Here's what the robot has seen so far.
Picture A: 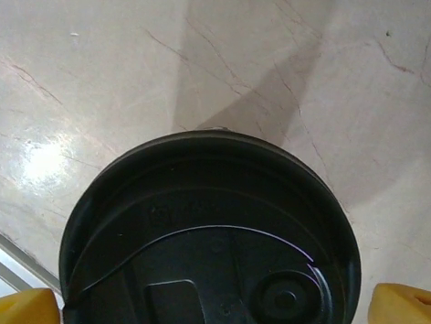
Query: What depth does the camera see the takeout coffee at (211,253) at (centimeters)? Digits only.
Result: 8.7
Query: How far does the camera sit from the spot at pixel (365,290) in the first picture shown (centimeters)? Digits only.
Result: 22.5
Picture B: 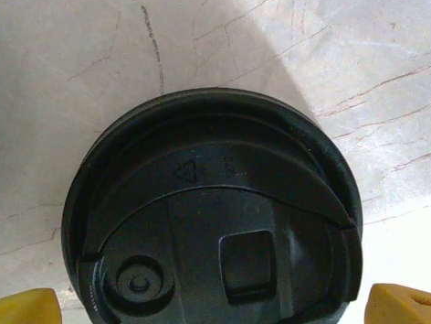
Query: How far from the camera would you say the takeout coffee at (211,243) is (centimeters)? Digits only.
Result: 9.0
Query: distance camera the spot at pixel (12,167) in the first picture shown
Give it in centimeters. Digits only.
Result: 21.2
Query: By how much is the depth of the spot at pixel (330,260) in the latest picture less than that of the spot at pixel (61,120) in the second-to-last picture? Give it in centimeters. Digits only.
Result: 11.2
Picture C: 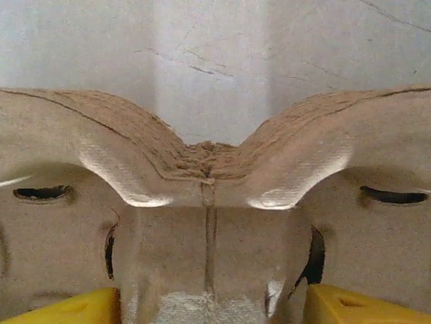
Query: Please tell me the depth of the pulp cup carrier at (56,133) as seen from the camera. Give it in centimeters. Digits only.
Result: 6.7
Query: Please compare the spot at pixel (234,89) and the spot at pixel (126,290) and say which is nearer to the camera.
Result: spot at pixel (126,290)
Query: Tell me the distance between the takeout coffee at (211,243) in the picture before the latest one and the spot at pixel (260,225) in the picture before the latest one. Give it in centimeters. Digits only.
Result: 1.3
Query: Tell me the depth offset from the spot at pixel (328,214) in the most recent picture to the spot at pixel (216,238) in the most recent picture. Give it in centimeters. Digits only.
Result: -3.6
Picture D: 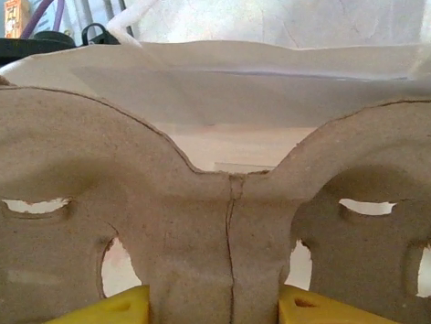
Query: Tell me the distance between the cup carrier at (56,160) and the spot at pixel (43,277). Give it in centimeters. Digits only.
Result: 5.5
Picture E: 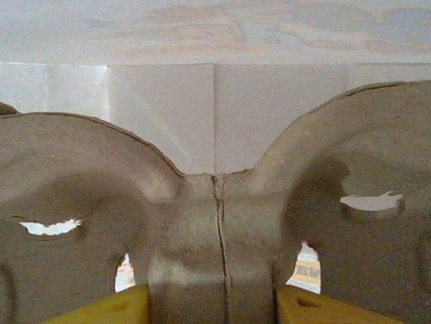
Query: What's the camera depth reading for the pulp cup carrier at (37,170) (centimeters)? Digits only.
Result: 8.3
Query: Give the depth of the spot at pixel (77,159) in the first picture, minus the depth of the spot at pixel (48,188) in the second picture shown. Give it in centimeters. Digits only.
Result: 10.7
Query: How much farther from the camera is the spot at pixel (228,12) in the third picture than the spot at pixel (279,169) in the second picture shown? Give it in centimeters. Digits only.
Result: 5.1
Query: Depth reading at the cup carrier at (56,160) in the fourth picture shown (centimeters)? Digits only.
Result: 7.7
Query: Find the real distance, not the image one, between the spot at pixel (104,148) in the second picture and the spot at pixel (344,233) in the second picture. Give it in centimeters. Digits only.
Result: 6.4
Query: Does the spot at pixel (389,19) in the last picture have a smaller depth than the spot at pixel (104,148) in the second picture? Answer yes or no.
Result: No.
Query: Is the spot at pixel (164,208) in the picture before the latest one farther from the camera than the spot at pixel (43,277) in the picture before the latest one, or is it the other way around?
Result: spot at pixel (43,277) in the picture before the latest one
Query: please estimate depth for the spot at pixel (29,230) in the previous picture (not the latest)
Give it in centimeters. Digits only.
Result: 10.6
